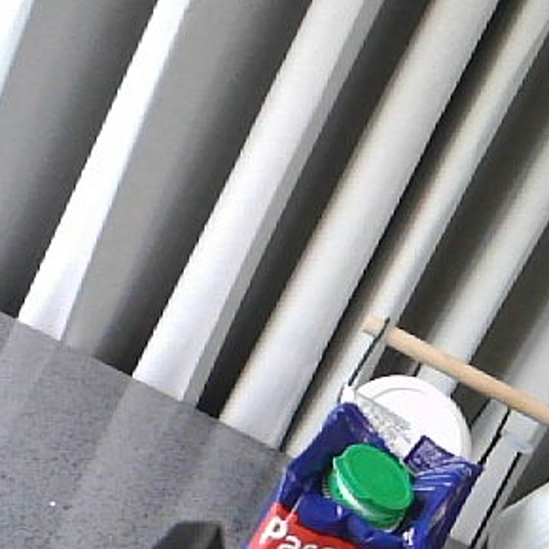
For a two-finger grasp, how wide is the green cap near 370,479? Tell me briefly.
=> The physical width of the green cap near 370,479 comes out to 0.03 meters.
What distance separates the green cap near 370,479 from the camera? Tell me briefly.
=> The green cap near 370,479 sits 0.33 meters from the camera.
